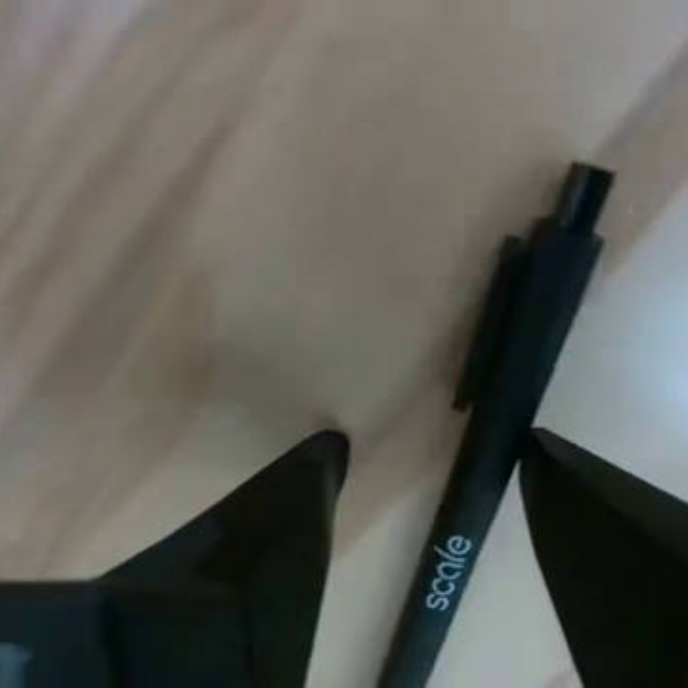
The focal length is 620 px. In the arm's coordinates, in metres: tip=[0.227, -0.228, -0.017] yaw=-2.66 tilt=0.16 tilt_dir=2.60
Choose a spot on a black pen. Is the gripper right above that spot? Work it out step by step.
Black pen: pixel (509, 409)
Where the gripper would land: (420, 459)
Offset right in the image: about 0.011 m
Offset up in the image: about 0.016 m
Image right, in the arm's axes = (cos(yaw), sin(yaw)) = (cos(-2.66), sin(-2.66)) = (-0.886, -0.463)
Image up, in the arm's axes = (-sin(yaw), cos(yaw)) = (0.463, -0.886)
Move = offset right * image right + offset up * image up = 0.011 * (-0.886, -0.463) + 0.016 * (0.463, -0.886) = (-0.002, -0.019) m
Goal = tip + move = (0.227, -0.228) + (-0.002, -0.019) = (0.225, -0.247) m
Distance to move = sqrt((-0.002)^2 + (-0.019)^2) = 0.019 m
Lined up (within 0.02 m)? 0.019 < 0.02, so yes
